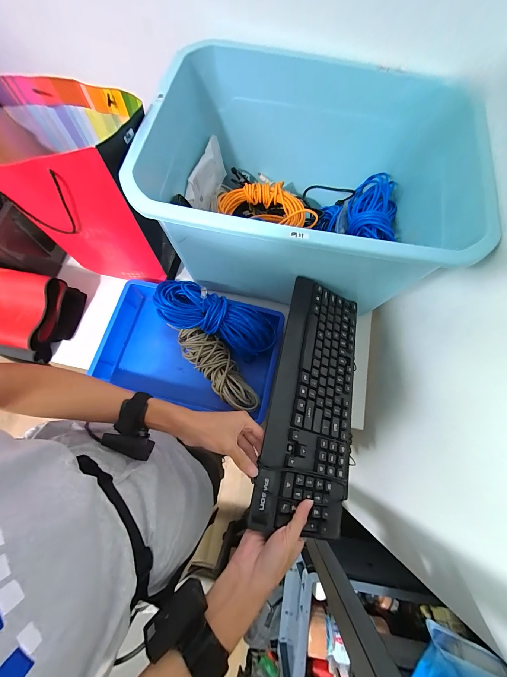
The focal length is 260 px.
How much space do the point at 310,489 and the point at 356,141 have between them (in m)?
0.829

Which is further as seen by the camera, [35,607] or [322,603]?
[322,603]

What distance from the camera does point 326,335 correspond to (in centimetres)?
50.9

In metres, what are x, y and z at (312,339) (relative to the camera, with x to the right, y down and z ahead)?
(0.111, 0.002, 0.489)

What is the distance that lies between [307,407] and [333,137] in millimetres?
707

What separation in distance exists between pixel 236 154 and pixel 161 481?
0.808m

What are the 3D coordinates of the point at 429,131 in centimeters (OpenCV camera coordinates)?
(41.9, -49.1, 60.0)

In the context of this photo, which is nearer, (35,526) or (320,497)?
(35,526)

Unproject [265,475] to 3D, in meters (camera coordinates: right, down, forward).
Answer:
(0.019, 0.205, 0.401)

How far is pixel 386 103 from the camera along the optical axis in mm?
590

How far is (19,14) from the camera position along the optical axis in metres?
0.581

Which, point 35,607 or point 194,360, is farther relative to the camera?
point 194,360

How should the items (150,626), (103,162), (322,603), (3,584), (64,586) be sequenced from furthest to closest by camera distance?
(322,603)
(103,162)
(150,626)
(64,586)
(3,584)

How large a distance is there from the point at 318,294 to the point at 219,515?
47.67 inches

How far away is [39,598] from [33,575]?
16mm

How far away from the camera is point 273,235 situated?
0.402 meters

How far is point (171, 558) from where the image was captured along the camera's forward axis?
0.380 m

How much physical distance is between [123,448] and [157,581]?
179mm

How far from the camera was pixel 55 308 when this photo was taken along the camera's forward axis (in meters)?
0.648

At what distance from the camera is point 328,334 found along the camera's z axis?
51.1cm

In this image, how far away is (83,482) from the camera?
0.301m

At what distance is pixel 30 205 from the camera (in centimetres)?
47.4

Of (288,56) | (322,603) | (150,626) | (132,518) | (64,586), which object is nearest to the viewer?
(64,586)
